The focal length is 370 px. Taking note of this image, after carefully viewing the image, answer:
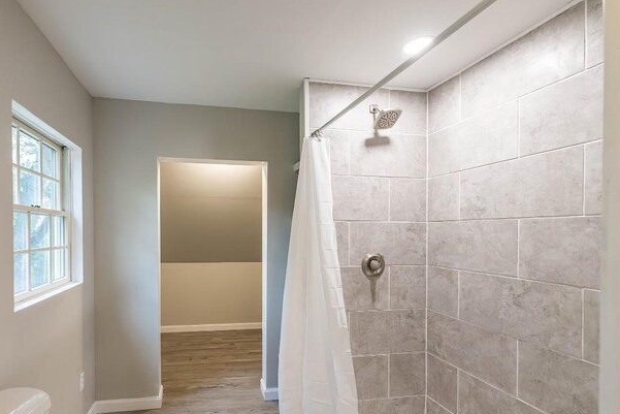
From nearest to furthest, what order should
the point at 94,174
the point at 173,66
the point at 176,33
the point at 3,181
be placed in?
1. the point at 3,181
2. the point at 176,33
3. the point at 173,66
4. the point at 94,174

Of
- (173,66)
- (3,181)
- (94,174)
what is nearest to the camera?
(3,181)

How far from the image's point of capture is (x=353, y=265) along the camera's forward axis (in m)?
2.34

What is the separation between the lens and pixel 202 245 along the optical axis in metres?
5.03

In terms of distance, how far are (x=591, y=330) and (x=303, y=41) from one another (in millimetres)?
1780

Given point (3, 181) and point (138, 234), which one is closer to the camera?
point (3, 181)

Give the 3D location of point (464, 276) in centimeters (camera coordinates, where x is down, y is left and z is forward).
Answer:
(40, -89, 212)

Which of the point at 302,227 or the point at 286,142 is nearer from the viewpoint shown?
the point at 302,227

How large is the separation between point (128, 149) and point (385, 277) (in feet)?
7.01

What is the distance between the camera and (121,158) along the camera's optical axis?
9.25 feet

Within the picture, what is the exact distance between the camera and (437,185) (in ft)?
7.79

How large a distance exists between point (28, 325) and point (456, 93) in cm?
253

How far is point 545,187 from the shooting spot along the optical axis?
1.62 meters

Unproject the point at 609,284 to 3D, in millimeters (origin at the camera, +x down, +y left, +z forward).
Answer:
(113, -435, 538)

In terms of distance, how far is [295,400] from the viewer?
7.22ft

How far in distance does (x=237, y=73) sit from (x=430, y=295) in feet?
6.19

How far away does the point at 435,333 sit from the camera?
2.36 meters

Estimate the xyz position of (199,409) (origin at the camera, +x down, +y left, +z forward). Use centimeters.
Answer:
(158, 86, 287)

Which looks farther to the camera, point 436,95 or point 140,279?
point 140,279

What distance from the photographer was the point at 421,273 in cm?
245

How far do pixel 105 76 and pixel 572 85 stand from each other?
2.55 m

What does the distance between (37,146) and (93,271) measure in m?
1.09

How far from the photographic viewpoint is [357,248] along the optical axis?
2347mm
